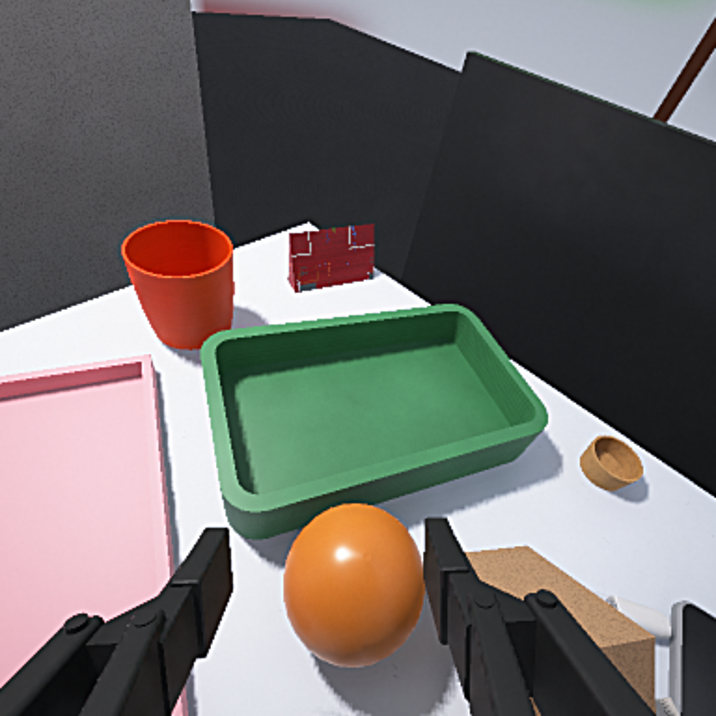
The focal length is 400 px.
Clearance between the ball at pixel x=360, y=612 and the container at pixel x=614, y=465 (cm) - 16 cm
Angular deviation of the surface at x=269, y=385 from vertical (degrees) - 90 degrees
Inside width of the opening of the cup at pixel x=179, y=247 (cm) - 7 cm
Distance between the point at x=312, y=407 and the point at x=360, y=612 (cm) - 14 cm
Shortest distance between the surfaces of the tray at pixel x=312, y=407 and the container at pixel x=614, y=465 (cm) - 4 cm
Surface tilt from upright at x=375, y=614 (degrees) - 53 degrees
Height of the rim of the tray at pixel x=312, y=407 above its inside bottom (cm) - 3 cm
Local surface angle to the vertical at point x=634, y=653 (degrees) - 49 degrees
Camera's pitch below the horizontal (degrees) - 47 degrees
